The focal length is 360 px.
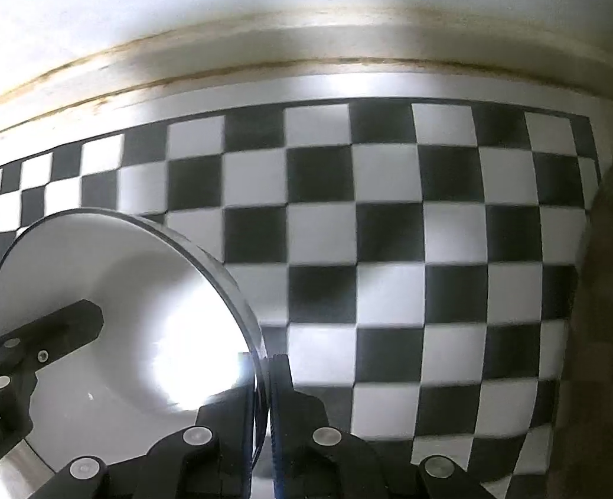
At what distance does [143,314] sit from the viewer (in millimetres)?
142

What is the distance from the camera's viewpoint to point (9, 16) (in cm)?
13.7

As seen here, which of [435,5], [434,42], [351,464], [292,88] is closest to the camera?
[351,464]

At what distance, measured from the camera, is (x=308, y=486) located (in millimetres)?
64

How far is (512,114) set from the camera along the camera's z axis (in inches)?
8.44

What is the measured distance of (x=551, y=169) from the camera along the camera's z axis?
8.23 inches

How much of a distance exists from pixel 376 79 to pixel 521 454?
28.1 cm

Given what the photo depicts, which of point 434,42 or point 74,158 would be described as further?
point 74,158

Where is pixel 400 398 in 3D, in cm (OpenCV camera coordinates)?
(6.3, 9.4, 21.4)

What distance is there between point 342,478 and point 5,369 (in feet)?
0.381

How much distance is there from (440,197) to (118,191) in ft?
0.753

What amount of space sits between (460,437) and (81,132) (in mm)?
378

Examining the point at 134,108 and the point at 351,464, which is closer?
the point at 351,464

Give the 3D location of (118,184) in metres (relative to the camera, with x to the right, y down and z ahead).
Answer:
(-0.142, -0.052, 0.249)

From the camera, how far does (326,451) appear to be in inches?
2.78

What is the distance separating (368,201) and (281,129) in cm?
7.5

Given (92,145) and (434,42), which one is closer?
(434,42)

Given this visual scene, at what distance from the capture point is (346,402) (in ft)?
0.718

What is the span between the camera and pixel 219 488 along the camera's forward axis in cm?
6.1

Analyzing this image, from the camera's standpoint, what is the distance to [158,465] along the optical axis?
6.0 centimetres

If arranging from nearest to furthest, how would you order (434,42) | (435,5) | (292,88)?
(435,5) < (434,42) < (292,88)

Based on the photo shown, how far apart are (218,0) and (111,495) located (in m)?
0.238

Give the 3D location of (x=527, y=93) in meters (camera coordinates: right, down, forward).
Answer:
(0.164, -0.114, 0.212)
